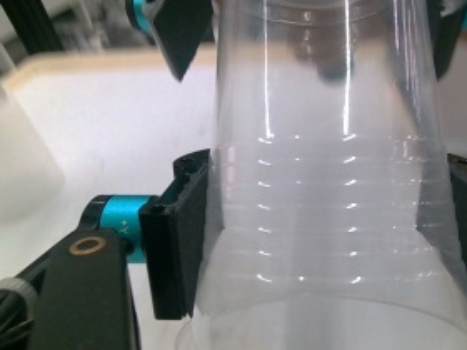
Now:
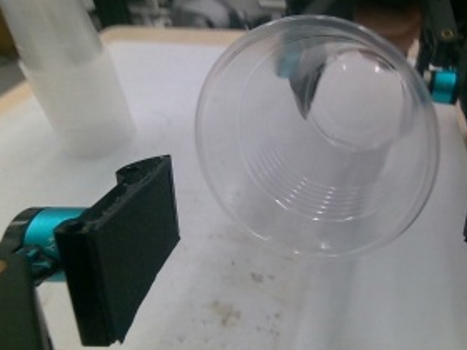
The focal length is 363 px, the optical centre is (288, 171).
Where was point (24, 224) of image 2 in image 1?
on the gripper
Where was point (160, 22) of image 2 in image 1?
[97, 40]
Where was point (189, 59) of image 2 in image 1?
[120, 87]
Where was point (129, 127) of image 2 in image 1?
[55, 176]
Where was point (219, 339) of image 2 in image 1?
out of view
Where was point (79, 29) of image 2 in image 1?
out of view
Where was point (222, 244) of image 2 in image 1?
hidden
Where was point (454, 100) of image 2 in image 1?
moved
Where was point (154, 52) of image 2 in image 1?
[81, 83]
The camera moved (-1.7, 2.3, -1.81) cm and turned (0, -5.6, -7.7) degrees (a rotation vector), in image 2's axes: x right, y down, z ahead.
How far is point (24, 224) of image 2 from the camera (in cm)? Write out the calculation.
Match in image 1: it moves with the camera, so can't triangulate
Estimated depth ≈ 7.8 cm
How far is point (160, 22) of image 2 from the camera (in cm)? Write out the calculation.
Match in image 1: (97, 40)
Lens distortion: small
Corrected for the turn = (97, 40) rotated by (0, 5.6, 7.7) degrees = (158, 24)
Parallax in x = 158 - 160 = -2 px, too small to triangulate
Estimated depth ≈ 238.7 cm
